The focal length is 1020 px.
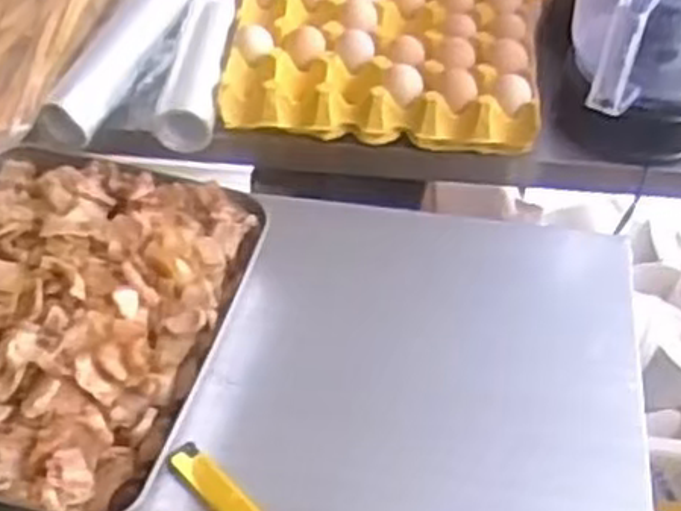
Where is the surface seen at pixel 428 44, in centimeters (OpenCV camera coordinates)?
(8.5, -20.7, 102.2)

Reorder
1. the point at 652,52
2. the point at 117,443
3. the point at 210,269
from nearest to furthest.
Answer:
the point at 117,443, the point at 210,269, the point at 652,52

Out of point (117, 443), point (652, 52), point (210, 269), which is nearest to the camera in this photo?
point (117, 443)

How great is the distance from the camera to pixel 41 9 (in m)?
1.00

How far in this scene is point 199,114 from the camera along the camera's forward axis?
951mm

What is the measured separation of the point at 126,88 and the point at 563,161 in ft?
1.46

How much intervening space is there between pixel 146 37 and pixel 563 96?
0.41 metres

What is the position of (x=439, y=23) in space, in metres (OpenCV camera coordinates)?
(0.098, -0.232, 1.044)

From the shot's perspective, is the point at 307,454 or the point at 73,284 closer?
the point at 73,284

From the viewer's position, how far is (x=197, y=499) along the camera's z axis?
2.183ft

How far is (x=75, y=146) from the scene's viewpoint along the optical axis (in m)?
0.92

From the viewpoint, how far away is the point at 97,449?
0.65 meters

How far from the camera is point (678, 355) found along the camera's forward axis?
47.65 inches

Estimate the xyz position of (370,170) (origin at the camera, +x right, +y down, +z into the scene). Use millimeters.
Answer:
(37, -105, 1278)

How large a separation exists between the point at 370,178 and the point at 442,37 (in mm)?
289

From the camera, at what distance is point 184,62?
1.00 meters

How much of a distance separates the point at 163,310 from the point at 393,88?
35.9cm

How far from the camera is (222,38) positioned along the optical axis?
103.6cm

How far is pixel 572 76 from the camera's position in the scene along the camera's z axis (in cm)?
99.1

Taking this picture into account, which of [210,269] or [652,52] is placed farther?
[652,52]

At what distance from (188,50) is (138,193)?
280 millimetres

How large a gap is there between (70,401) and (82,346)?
39 millimetres
